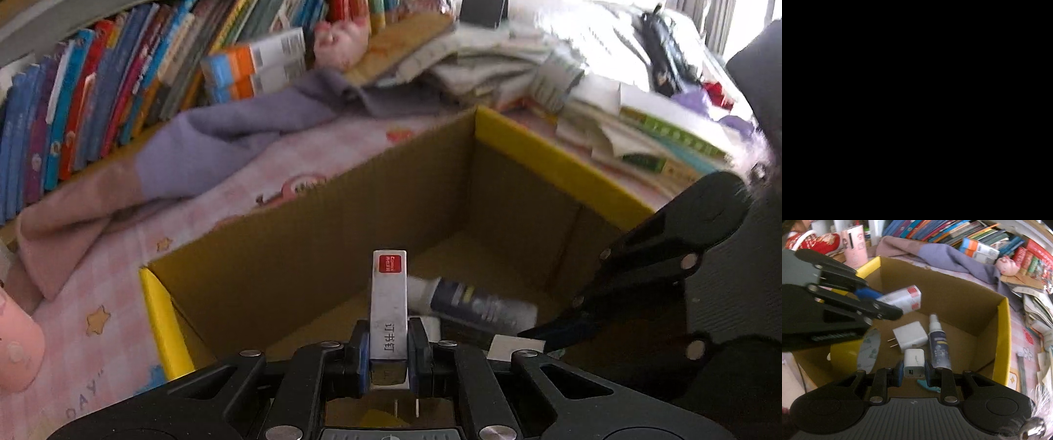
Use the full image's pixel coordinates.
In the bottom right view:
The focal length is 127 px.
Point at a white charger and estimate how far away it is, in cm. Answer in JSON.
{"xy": [914, 362], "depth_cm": 13.0}
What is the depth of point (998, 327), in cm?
14.4
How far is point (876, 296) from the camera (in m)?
0.14
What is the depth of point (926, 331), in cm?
25.1
